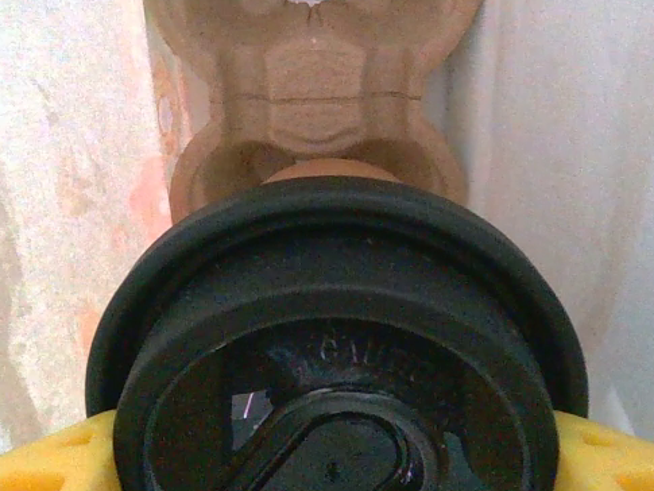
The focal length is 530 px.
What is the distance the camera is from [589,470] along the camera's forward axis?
70 mm

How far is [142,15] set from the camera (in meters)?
0.161

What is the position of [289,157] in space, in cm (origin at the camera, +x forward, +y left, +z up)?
(19.3, 1.4, 3.2)

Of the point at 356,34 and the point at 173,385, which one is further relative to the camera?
the point at 356,34

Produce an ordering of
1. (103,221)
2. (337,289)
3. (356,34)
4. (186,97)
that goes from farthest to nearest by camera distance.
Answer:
(186,97)
(356,34)
(103,221)
(337,289)

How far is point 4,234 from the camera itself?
10.8 centimetres

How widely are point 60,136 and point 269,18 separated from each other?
0.091m

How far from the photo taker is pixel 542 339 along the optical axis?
8.5cm

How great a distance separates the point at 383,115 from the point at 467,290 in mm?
118

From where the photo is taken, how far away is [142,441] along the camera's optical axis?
0.076 meters

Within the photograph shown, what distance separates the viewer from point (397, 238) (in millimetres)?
79

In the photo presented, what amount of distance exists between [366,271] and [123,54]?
119 mm

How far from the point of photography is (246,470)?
79 millimetres

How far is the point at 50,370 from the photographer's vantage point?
121 mm

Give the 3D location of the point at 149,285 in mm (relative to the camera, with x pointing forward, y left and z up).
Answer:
(84, 28, -6)

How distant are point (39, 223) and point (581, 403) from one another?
0.383 feet

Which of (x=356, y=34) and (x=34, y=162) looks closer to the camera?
(x=34, y=162)

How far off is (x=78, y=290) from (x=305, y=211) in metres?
0.082

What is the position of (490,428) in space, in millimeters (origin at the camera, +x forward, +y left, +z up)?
(76, -24, -27)

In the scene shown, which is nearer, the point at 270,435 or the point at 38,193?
the point at 270,435

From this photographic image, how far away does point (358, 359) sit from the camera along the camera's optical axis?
0.075 metres

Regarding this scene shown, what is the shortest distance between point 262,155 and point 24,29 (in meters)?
0.094

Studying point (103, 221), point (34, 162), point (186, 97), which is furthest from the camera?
point (186, 97)
